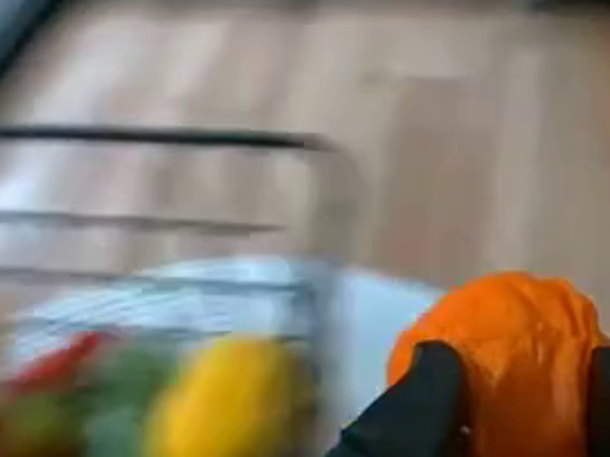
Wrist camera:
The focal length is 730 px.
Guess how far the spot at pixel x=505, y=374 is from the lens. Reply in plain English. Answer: The spot at pixel x=505, y=374 sits about 94 millimeters away.
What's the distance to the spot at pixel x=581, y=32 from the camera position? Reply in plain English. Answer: Its depth is about 431 millimeters.
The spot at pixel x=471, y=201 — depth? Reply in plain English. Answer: I'd estimate 361 millimeters.
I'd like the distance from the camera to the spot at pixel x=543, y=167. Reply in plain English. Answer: Roughly 364 millimeters from the viewpoint.
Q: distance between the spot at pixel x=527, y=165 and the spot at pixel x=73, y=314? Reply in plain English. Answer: I get 232 millimeters.
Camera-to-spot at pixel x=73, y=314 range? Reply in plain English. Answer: Maybe 370 millimeters.
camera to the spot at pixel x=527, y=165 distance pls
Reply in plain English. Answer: Looks like 368 millimeters.
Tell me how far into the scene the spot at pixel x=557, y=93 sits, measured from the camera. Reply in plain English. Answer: I'd say 400 millimeters.
